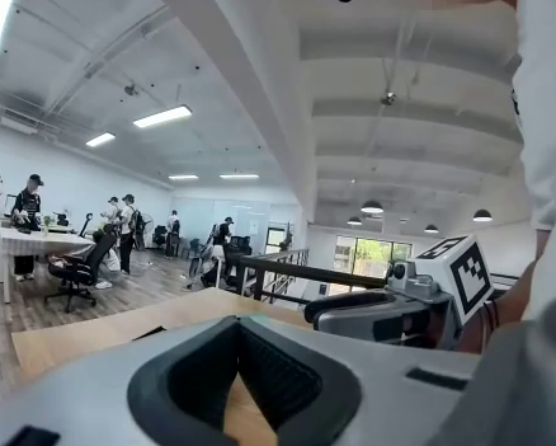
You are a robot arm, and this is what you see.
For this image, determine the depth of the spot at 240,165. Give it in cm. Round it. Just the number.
590
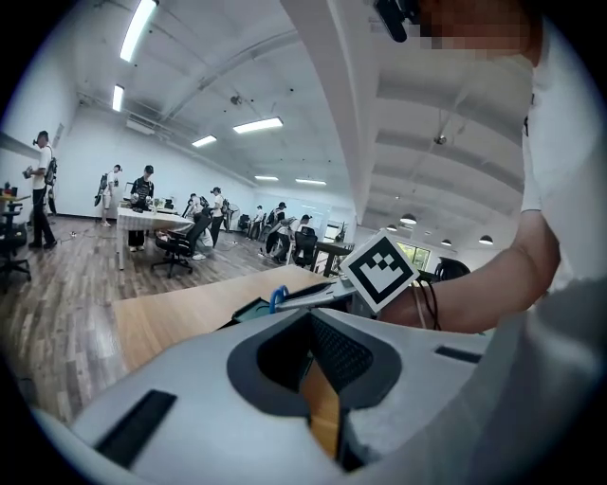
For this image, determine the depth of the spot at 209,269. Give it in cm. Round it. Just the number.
220
